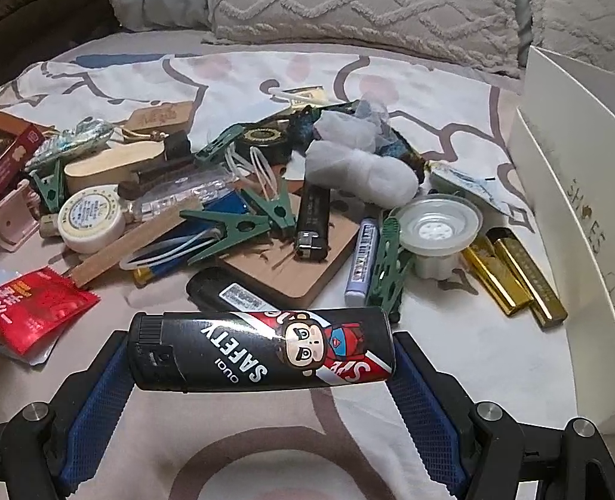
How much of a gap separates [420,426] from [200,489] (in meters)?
0.097

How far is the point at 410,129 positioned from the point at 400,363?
0.291m

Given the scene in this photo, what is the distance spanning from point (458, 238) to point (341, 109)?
0.139 metres

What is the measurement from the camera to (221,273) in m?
0.202

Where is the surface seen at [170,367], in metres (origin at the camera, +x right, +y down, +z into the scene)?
(-0.038, 0.034, 0.095)

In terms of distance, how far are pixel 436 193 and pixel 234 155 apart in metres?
0.155

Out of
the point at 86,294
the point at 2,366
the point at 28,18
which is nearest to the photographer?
the point at 2,366

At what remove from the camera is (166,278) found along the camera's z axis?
21.2cm

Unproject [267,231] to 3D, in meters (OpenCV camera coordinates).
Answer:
(-0.023, -0.011, 0.211)

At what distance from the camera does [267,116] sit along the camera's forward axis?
0.312 m

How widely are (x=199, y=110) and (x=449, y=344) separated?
0.347 metres

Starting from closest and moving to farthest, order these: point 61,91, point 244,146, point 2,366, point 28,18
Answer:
point 2,366, point 244,146, point 61,91, point 28,18

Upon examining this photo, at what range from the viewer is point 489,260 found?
0.214 meters

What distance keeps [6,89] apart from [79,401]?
0.602m

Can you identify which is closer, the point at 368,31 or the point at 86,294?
the point at 86,294

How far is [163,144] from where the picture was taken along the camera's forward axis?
0.969 feet

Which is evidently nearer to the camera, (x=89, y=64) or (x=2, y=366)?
(x=2, y=366)

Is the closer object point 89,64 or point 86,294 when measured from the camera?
point 86,294

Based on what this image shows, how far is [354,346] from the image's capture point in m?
0.104

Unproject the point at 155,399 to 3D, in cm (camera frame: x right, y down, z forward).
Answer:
(-6.9, 7.1, 15.3)

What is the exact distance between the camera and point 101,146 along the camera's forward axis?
0.284 meters

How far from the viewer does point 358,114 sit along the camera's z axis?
238 mm

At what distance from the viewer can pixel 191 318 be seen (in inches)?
4.13
